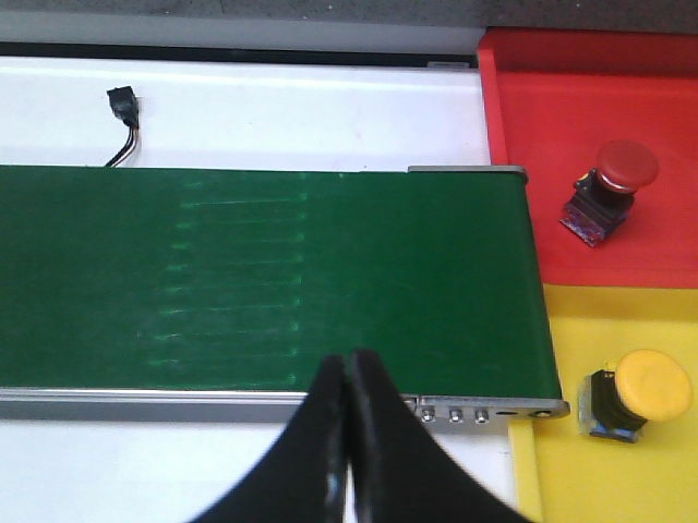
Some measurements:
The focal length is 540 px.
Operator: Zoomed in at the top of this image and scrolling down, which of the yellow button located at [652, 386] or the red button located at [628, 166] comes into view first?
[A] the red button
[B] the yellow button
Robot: A
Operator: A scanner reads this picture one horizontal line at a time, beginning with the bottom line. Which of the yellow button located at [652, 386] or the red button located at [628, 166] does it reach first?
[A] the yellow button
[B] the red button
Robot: A
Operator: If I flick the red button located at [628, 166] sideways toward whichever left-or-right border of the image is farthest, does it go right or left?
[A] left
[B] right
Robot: A
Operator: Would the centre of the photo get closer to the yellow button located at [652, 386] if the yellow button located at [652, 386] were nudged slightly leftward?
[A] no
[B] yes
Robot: B
